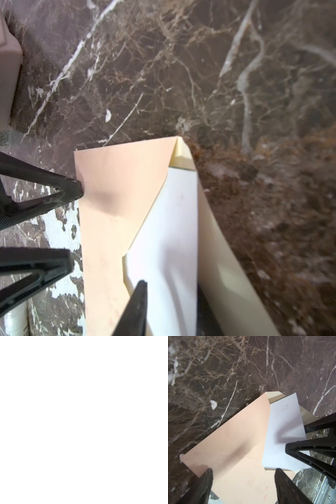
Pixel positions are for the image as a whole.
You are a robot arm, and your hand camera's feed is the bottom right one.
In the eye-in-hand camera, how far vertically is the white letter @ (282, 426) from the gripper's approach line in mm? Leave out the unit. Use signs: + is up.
19

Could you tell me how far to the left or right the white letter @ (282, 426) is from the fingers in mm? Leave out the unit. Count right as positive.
59

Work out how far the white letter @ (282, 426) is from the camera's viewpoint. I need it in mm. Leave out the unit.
136

